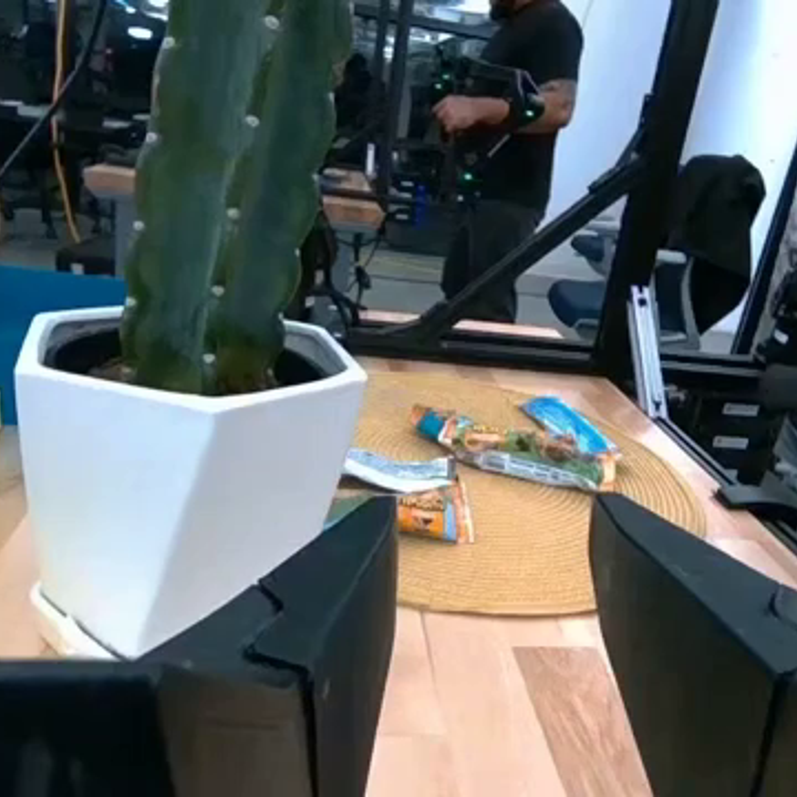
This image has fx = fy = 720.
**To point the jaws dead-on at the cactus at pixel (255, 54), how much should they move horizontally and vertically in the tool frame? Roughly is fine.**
left: 72 millimetres, up: 85 millimetres

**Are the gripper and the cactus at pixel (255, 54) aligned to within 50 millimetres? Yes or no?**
no

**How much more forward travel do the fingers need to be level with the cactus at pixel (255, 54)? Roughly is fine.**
174 millimetres

